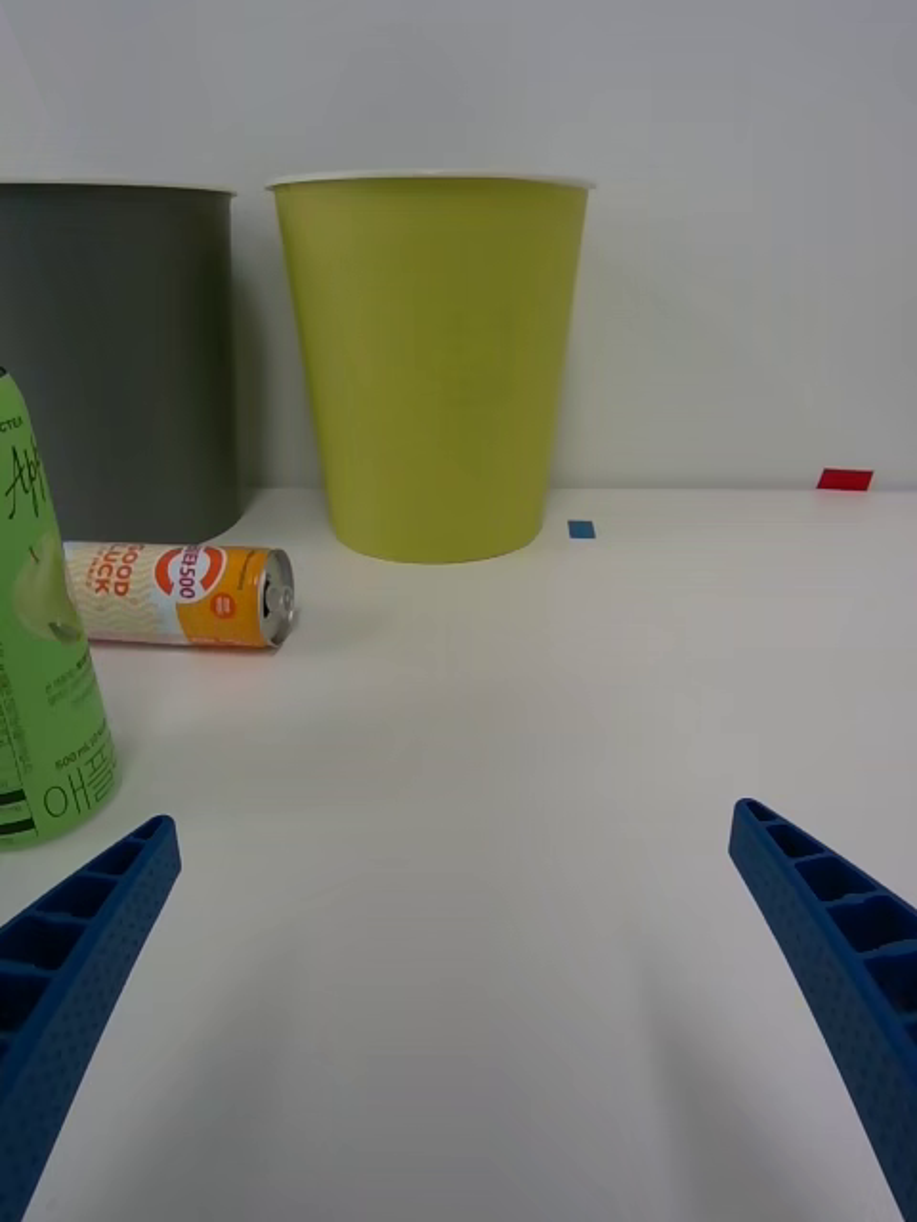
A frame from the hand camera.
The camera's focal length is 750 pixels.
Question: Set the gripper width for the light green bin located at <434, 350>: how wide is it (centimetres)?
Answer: 16.8 cm

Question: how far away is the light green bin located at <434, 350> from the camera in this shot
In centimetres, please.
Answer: 43.8 cm

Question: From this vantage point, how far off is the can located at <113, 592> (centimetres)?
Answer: 38.1 cm

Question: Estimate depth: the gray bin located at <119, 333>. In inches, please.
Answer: 17.9 in

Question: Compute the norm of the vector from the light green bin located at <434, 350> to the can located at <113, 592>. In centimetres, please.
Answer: 22.4 cm

